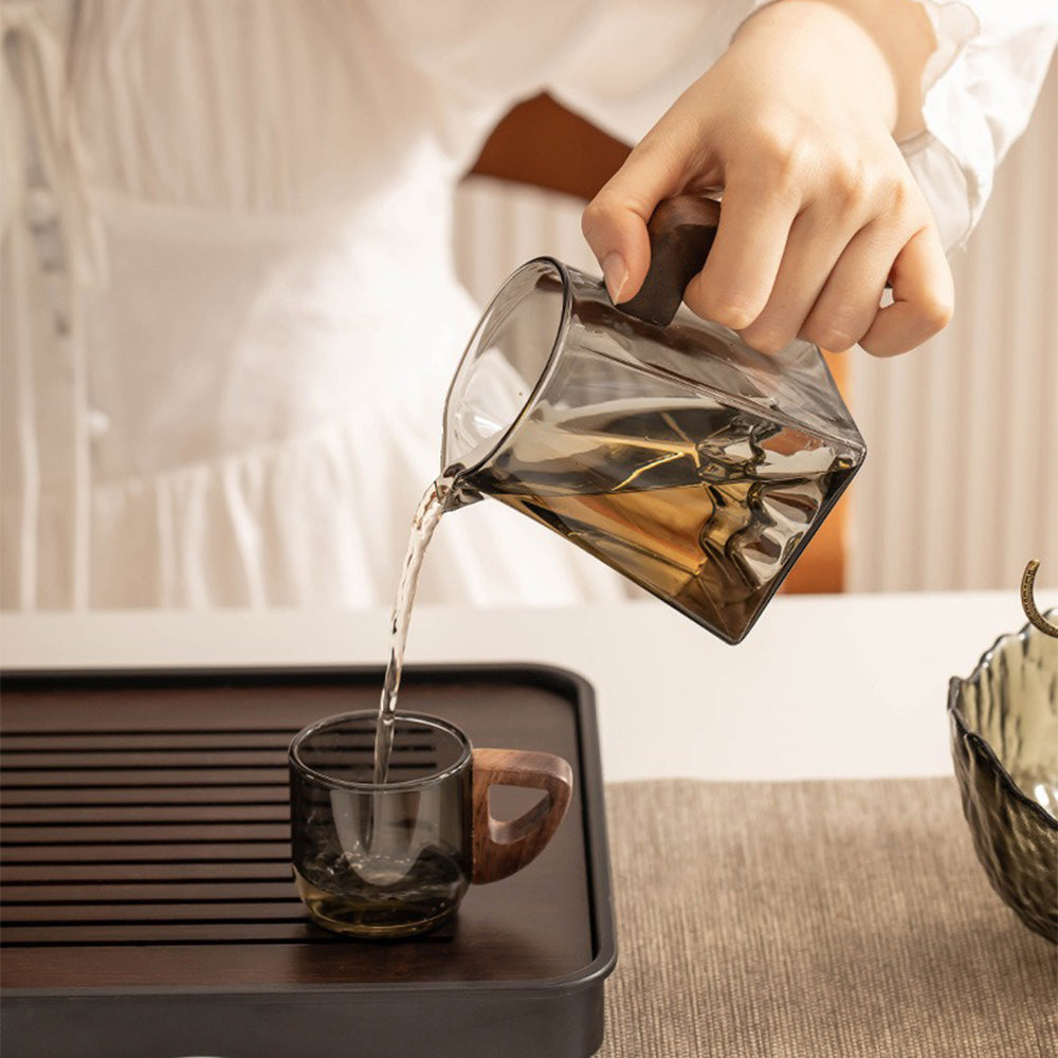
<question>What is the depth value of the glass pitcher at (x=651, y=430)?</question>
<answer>26.4 in.</answer>
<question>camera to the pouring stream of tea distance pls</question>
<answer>28.5 in.</answer>
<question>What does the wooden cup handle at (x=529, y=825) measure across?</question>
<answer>1.1 in.</answer>
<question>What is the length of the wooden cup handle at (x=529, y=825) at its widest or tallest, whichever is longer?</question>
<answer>1.6 in.</answer>
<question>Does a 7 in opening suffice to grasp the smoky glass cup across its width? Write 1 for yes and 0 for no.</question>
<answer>1</answer>
